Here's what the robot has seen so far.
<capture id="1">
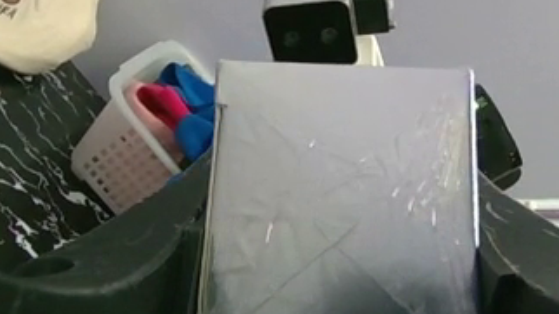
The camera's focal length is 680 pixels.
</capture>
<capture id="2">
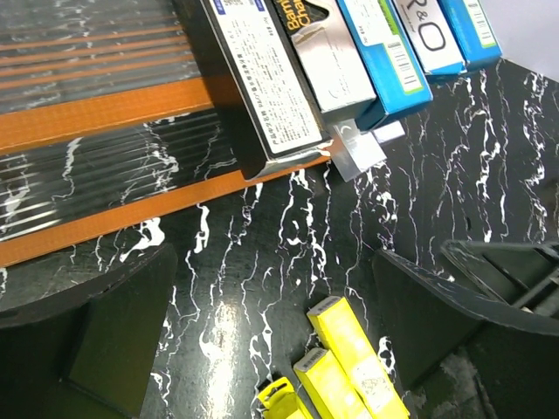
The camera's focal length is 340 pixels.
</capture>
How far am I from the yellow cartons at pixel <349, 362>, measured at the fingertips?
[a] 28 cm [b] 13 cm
a

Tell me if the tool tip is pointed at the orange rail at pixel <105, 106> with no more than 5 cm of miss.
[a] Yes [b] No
b

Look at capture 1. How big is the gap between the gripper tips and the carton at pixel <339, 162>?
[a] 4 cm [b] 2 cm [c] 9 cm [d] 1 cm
a

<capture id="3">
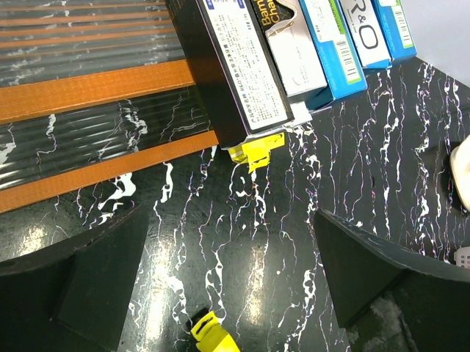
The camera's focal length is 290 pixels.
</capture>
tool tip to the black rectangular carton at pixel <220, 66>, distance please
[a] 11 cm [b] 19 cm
a

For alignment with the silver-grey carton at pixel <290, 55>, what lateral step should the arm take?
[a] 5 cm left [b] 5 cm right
b

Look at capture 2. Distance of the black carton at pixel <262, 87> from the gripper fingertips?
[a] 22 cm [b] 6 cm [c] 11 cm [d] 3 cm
c

